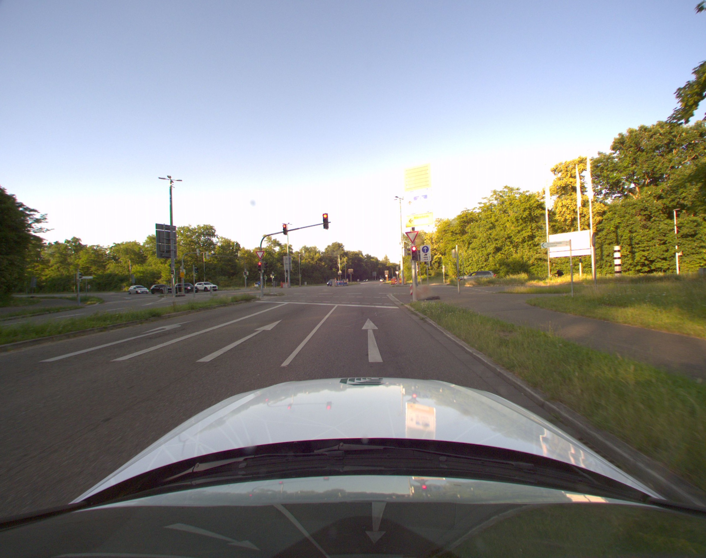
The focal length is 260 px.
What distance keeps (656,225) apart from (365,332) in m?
48.8

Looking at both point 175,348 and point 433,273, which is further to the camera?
point 433,273

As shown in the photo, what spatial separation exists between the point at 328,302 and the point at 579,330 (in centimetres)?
1232

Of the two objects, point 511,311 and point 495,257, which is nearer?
point 511,311

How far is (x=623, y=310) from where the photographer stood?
7.80 meters

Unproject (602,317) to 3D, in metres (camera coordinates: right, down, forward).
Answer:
(6.77, 1.09, 7.32)

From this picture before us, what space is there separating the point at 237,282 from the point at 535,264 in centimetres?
6957

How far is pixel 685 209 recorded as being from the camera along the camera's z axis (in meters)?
8.53

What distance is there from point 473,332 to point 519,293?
1309 centimetres

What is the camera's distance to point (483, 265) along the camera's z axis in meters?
48.1

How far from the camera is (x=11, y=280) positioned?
26570 mm

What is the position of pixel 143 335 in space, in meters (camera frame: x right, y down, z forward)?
(-5.97, 1.59, 7.35)

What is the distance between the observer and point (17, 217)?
96.4ft

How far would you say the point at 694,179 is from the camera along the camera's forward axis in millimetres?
8298

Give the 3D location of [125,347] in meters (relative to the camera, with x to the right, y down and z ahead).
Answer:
(-5.33, 1.58, 6.07)

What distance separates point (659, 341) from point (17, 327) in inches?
572

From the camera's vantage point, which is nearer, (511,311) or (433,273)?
(511,311)

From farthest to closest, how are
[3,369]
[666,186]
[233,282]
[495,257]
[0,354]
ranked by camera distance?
[233,282], [495,257], [666,186], [0,354], [3,369]

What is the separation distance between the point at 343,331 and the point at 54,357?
241 inches

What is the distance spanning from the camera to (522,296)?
13936mm

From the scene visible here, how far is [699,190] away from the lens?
27.0 feet

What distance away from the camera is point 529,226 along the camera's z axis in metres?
51.2

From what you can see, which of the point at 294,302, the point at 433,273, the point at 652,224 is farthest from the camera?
the point at 433,273
